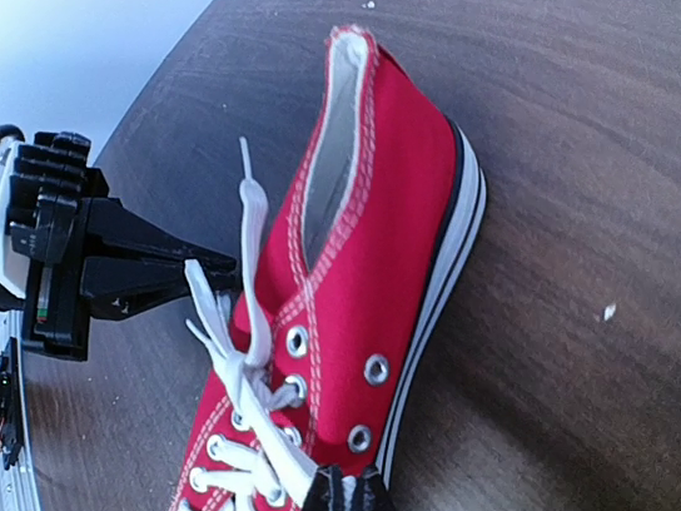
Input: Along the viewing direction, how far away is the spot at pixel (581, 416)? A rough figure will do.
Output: The distance between the lens and the spot at pixel (581, 416) is 4 in.
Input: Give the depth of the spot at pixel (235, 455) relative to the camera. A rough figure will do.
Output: Along the camera's viewing axis, the spot at pixel (235, 455) is 5 in out.
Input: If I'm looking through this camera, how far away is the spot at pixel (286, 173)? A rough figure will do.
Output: The estimated depth of the spot at pixel (286, 173) from the camera is 9 in.
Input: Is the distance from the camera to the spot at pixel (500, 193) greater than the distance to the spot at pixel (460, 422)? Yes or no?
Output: Yes
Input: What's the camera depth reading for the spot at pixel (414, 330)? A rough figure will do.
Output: The scene depth at the spot at pixel (414, 330) is 5 in.
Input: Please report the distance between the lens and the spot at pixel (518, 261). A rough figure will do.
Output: The spot at pixel (518, 261) has a depth from the camera of 6 in.
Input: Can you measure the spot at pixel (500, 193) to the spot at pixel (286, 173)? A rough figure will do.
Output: The spot at pixel (286, 173) lies at a distance from the spot at pixel (500, 193) of about 5 in.
